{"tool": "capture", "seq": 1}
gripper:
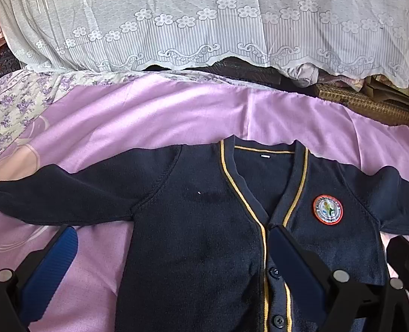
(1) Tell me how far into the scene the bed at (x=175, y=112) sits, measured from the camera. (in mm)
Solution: 433
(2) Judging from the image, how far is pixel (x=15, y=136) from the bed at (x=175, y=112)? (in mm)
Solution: 376
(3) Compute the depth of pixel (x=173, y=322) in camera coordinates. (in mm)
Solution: 187
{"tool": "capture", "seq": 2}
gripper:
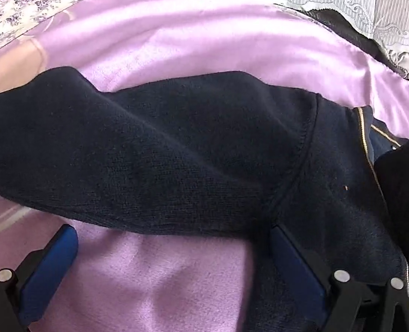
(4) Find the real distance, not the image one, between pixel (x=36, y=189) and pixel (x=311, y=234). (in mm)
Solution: 152
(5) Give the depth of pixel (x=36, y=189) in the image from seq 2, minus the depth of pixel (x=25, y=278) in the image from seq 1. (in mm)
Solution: 43
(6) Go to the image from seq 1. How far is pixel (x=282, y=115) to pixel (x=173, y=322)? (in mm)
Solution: 405
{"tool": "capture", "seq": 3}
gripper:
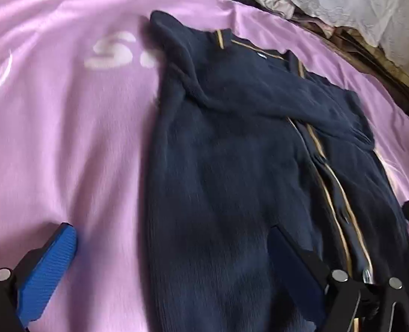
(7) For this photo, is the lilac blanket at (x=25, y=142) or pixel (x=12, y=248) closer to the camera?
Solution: pixel (x=12, y=248)
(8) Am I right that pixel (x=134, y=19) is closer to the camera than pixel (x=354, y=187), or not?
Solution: No
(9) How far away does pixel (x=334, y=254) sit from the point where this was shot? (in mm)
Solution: 141
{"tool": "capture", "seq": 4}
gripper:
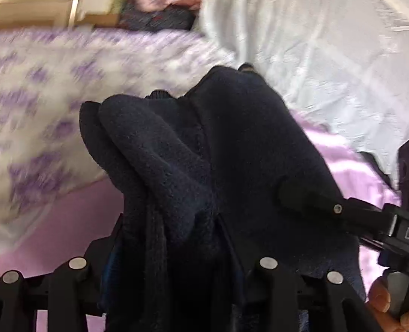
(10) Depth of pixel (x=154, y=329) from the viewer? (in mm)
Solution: 61
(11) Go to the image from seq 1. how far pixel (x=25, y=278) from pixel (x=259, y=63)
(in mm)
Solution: 656
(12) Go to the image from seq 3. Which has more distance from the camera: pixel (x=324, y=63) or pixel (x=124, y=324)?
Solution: pixel (x=324, y=63)
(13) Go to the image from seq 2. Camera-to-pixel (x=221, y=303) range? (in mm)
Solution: 89
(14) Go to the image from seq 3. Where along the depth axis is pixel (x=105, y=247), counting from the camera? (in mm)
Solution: 94
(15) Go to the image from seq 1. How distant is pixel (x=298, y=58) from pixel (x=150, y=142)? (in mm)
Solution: 456
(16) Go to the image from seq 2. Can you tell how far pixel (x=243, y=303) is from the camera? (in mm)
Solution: 90
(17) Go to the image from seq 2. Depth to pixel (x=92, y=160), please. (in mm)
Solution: 112
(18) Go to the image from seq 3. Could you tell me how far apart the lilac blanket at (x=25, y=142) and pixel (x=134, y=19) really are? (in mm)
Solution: 217
